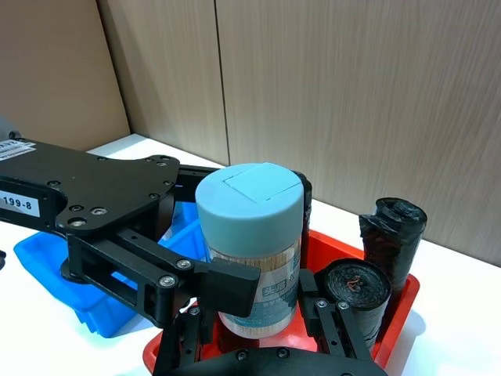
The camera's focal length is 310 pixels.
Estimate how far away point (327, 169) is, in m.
0.545
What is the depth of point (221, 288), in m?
0.107
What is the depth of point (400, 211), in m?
0.284
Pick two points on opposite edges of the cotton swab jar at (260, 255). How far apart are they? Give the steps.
Physical span ≈ 8.0 cm
Opposite edges: (243, 164), (276, 333)
Span in pixels = √((276 − 243)² + (333 − 164)²) = 172 px
